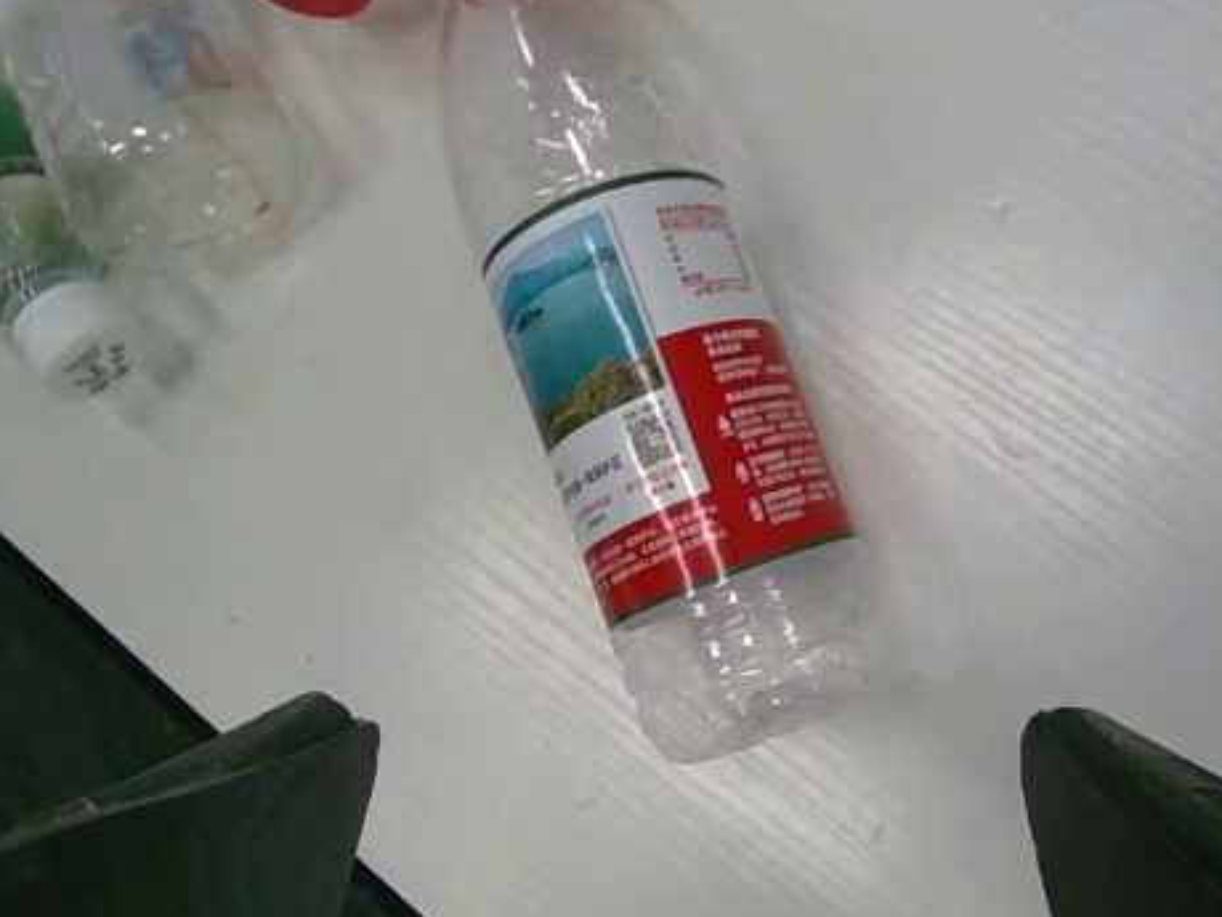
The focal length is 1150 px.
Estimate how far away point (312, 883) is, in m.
0.13
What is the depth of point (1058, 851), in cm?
13.4
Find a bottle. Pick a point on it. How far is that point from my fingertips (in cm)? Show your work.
Where the fingertips would meet: at (692, 720), depth ≈ 14.9 cm
Bottle: at (622, 280), depth ≈ 24.9 cm
Forward = object depth − fingertip depth = 24.9 − 14.9 = 10.0 cm
Right of the fingertips ≈ -1.7 cm
Down from the fingertips ≈ -8.3 cm
Straight-line distance = √(forward² + right² + down²) = √(10.0² + (-1.7)² + (-8.3)²) = 13.1 cm
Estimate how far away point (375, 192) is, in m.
0.33
